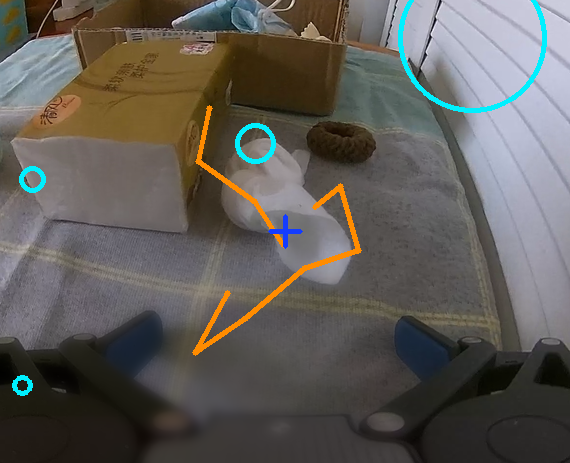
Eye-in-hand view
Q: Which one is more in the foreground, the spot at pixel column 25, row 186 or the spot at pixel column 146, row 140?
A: spot at pixel column 146, row 140
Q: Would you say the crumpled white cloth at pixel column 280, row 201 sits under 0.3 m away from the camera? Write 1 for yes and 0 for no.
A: 1
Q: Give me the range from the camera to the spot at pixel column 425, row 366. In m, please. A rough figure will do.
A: 0.10
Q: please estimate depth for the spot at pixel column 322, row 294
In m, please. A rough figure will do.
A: 0.17
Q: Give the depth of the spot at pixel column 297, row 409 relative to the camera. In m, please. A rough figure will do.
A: 0.13
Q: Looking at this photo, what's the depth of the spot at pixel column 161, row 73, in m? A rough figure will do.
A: 0.18
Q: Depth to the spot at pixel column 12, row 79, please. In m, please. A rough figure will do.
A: 0.32
